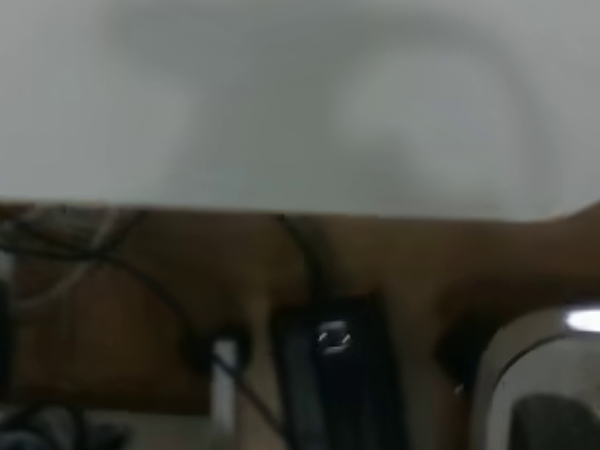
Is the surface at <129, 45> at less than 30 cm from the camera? nope
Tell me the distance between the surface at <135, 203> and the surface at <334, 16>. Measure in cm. 10.7
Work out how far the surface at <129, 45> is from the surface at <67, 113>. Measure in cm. 3.7
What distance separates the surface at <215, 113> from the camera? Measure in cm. 46.1
